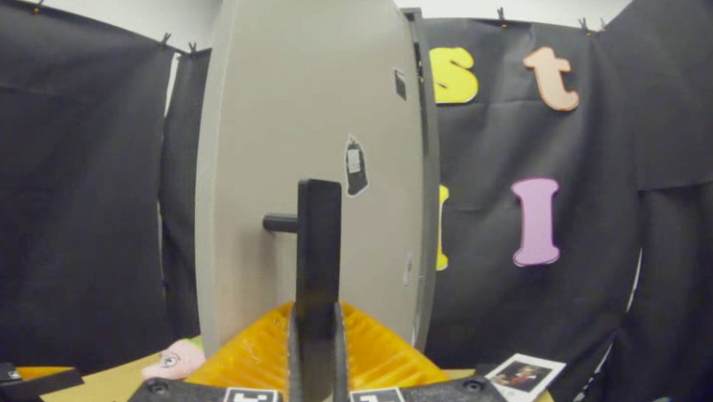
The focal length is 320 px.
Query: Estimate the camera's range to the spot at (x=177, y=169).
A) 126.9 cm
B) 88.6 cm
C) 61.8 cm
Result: B
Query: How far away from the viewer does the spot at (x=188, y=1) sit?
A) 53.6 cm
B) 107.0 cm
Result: B
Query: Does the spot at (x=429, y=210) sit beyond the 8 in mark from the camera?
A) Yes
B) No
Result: A
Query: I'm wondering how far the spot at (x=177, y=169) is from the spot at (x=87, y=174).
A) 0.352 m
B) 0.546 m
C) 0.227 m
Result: A
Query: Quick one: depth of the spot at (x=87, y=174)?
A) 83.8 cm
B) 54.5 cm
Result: B
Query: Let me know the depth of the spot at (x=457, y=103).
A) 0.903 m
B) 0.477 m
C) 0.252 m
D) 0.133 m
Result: A
